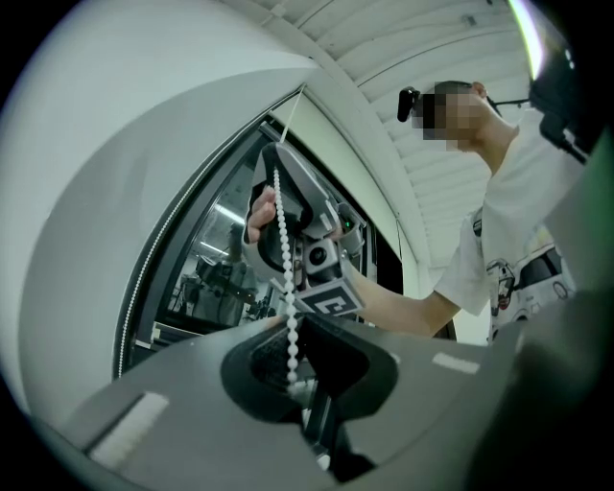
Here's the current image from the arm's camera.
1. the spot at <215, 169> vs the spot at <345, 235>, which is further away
spot at <215, 169>
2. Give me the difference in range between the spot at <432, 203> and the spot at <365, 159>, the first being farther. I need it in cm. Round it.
49
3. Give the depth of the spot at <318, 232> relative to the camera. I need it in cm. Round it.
16
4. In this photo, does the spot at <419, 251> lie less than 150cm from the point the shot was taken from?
No
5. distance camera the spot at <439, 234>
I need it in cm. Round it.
210
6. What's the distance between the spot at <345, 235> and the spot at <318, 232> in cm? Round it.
3
